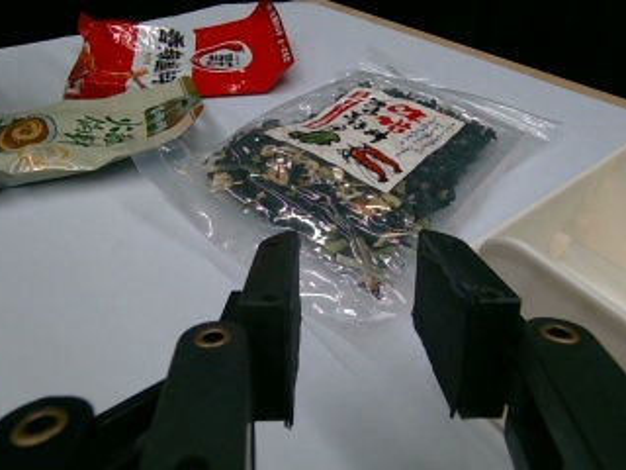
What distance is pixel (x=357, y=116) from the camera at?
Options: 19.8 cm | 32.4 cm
32.4 cm
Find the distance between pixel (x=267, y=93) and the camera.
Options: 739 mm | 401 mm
401 mm
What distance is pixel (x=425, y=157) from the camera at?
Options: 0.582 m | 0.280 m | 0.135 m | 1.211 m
0.280 m
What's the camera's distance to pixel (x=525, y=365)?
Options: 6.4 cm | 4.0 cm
6.4 cm
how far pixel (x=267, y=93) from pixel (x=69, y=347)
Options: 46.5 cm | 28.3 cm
28.3 cm
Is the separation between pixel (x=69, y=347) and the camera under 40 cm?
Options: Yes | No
Yes
